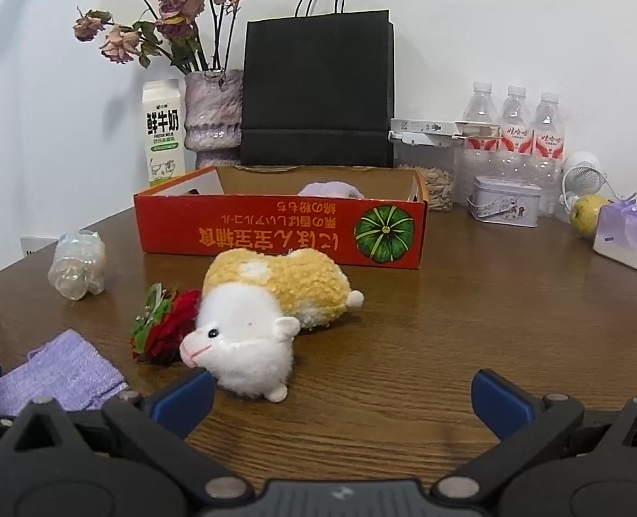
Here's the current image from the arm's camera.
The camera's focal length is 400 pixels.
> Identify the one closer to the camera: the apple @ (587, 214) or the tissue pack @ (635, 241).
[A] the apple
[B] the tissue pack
B
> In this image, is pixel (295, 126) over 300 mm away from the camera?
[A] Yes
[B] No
A
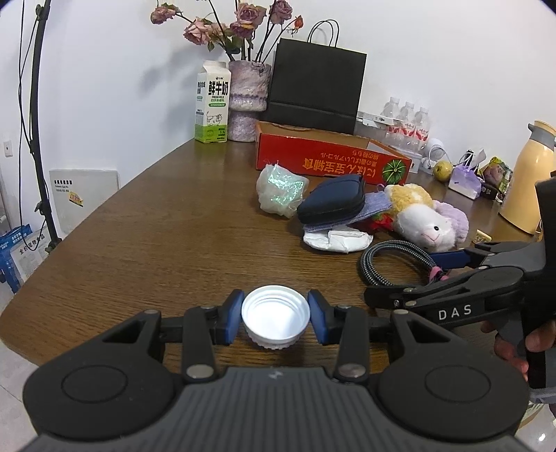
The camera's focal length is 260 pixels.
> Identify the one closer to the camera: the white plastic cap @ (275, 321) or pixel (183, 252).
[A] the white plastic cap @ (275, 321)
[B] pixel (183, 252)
A
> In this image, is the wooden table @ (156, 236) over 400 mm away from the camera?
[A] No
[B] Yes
A
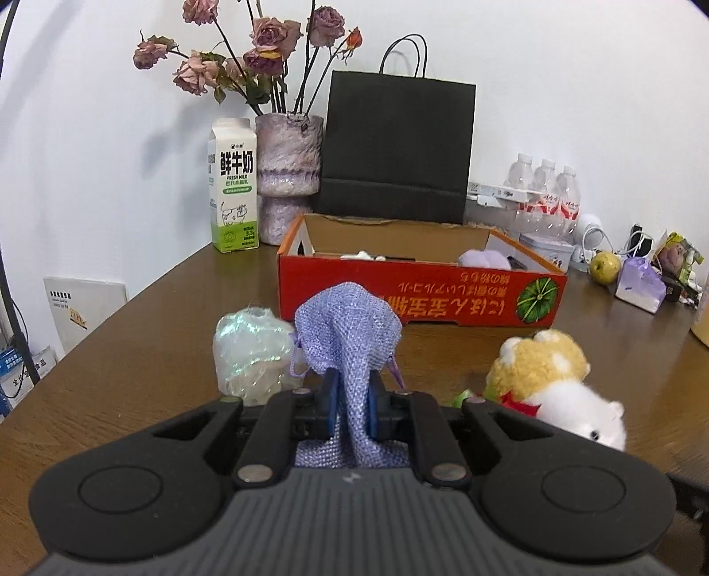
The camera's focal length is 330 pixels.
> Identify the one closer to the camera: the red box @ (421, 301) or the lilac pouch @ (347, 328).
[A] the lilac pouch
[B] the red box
A
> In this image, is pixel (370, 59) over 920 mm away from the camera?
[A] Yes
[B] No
B
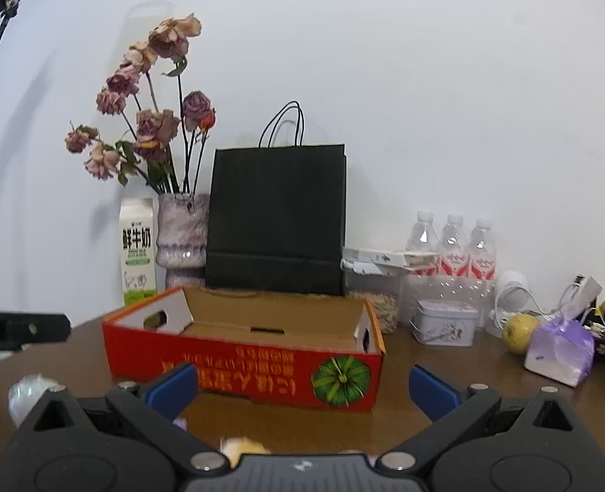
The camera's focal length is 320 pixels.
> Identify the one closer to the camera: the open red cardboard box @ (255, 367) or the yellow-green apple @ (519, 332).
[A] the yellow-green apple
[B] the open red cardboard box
B
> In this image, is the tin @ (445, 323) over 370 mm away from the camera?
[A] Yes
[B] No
A
